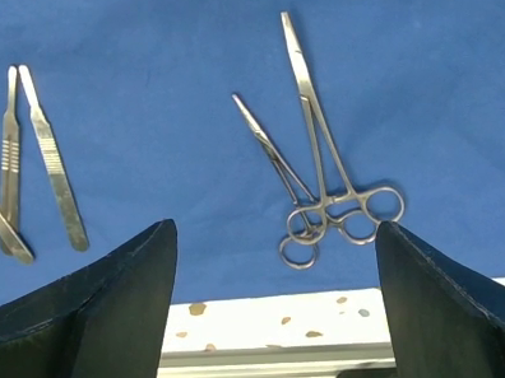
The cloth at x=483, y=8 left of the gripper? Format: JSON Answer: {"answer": false}
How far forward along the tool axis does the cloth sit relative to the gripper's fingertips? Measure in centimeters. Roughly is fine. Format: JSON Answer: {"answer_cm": 13}
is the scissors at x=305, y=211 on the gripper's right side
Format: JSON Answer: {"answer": true}
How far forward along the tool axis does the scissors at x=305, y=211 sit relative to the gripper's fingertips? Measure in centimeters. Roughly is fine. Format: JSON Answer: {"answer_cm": 9}
